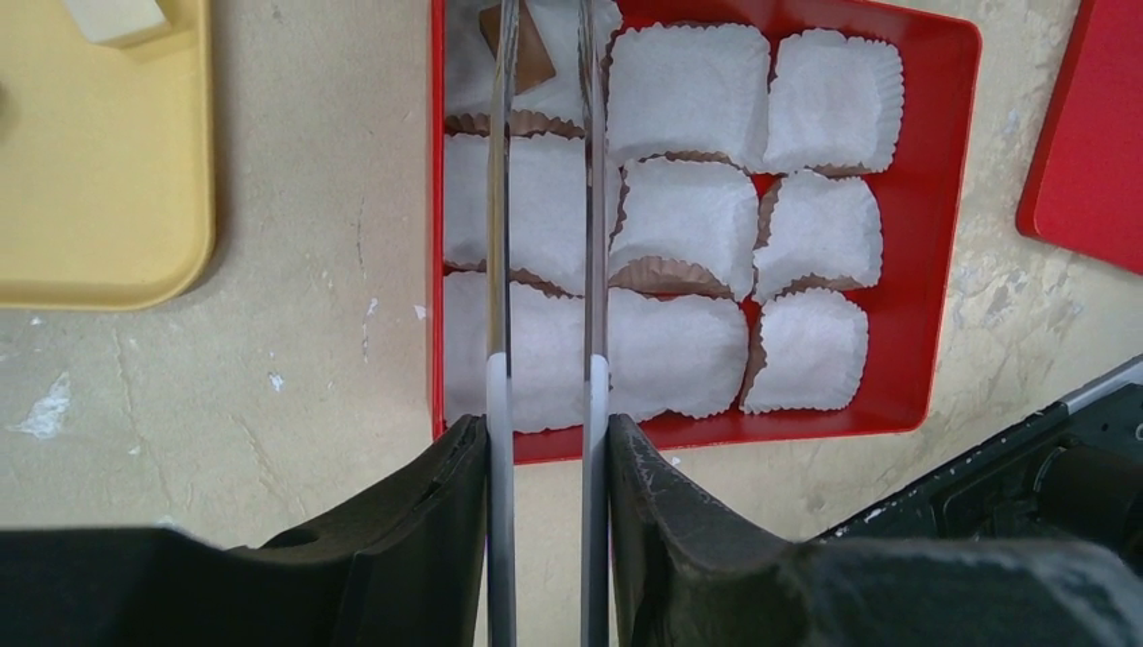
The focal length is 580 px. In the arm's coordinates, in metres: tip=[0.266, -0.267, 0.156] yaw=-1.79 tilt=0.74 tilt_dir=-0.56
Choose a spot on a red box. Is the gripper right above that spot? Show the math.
Red box: pixel (914, 188)
Where the gripper would land: (480, 342)
Error right in the picture: about 0.222 m
Error up in the picture: about 0.077 m
Picture right, in the arm's axes = (cos(yaw), sin(yaw)) = (cos(-1.79), sin(-1.79)) = (-0.217, -0.976)
Picture up, in the arm's axes = (-sin(yaw), cos(yaw)) = (0.976, -0.217)
Move = error right * picture right + error up * picture up = 0.222 * (-0.217, -0.976) + 0.077 * (0.976, -0.217) = (0.027, -0.233) m
New position = tip + move = (0.266, -0.267) + (0.027, -0.233) = (0.293, -0.500) m
Distance to move = sqrt(0.027^2 + (-0.233)^2) = 0.235 m
Lined up (within 0.02 m)? 0.235 >= 0.02, so no
